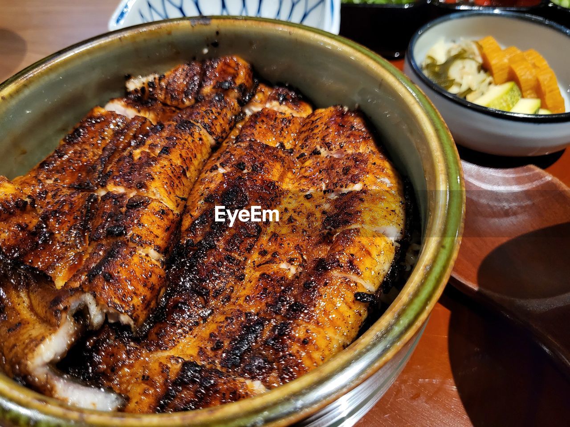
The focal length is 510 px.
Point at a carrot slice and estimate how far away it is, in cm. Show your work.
Pixel: (494, 59)
Edges: (485, 37), (504, 82)
Size in pixels = √((504 - 485)² + (82 - 37)²) = 49 px
Physical size ≈ 2.9 cm
Distance from the camera = focal length × physical size / size in pixels = 510 × 2.9 / 49 = 30.2 cm
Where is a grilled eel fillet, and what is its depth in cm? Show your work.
Pixel: (264, 266)
Edges: (146, 412), (369, 131)
Size in pixels = √((369 - 146)² + (412 - 131)²) = 359 px
Physical size ≈ 13.5 cm
Distance from the camera = focal length × physical size / size in pixels = 510 × 13.5 / 359 = 19.2 cm
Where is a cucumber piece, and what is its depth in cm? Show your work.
Pixel: (500, 97)
Edges: (474, 103), (520, 91)
Size in pixels = √((520 - 474)² + (103 - 91)²) = 48 px
Physical size ≈ 2.6 cm
Distance from the camera = focal length × physical size / size in pixels = 510 × 2.6 / 48 = 27.6 cm
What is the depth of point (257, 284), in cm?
18.8
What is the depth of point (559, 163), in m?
0.28
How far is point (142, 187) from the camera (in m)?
0.21
